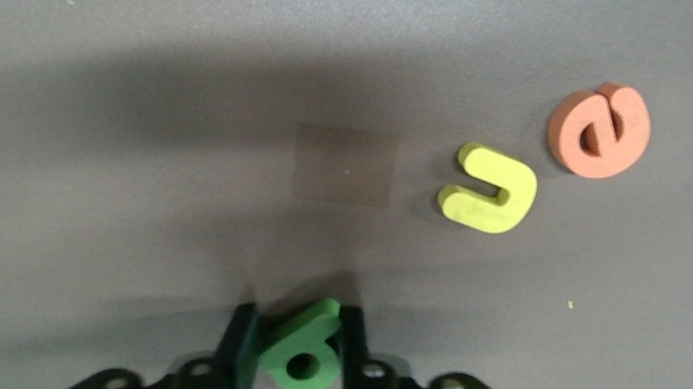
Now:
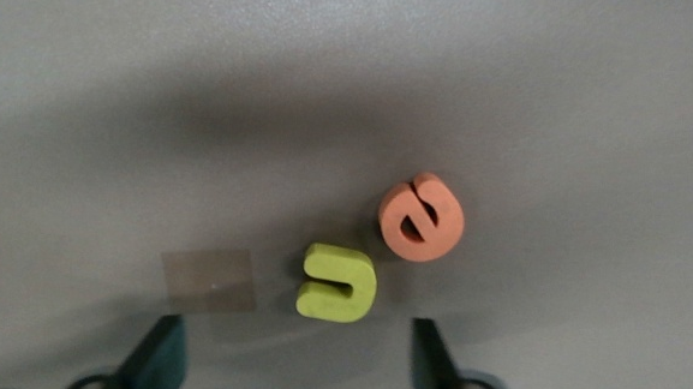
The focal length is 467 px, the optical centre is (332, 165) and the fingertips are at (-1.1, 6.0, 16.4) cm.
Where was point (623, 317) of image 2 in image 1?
out of view
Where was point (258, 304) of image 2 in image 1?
[391, 201]
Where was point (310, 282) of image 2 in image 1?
[457, 185]
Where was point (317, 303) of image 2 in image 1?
[466, 206]
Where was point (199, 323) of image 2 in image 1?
[320, 212]
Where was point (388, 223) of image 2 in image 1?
[569, 129]
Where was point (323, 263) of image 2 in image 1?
[486, 160]
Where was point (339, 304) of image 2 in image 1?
[489, 211]
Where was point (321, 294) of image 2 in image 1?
[471, 197]
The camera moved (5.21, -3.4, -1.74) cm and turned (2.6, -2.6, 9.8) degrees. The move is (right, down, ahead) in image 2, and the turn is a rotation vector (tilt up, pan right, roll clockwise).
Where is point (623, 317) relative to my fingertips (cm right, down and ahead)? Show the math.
Same point in image 1: out of view, so can't triangulate
Estimated depth ≈ 15.9 cm
Right of the camera ≈ 10.1 cm
Down from the camera ≈ 5.3 cm
From the fingertips = (right, down, depth) - fingertips = (10.1, 5.3, 15.9) - (-1.1, 6.0, 16.4) = (11.2, -0.7, -0.5) cm
If I closed now, would that point be between the fingertips? no
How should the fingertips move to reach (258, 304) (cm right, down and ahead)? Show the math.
Same point in image 1: (391, 201)
Lens distortion: small
Corrected for the turn = (391, 201) rotated by (-2.6, 2.6, -9.8) degrees = (420, 210)
Shift in x = 420 - 258 = 162 px
Pixels from centre = 420 - 332 = 88 px
Depth = (focal length * move right - pixels from centre * move ahead) / shift = (467 * 5.21 - 88 * (-1.74)) / 162 = (2433.07 - (-153.12)) / 162 = 2586.19 / 162 = 16.0 cm
Right of the camera = (x - centre x) * depth / focal length = (258 - 332) * 16.0 / 467 = -2.5 cm
Down from the camera = (y - centre y) * depth / focal length = (304 - 165) * 16.0 / 467 = 4.8 cm
From the fingertips = (right, down, depth) - fingertips = (-2.5, 4.8, 16.0) - (-1.1, 6.0, 16.4) = (-1.4, -1.2, -0.4) cm
If I closed now, would that point be between the fingertips? maybe
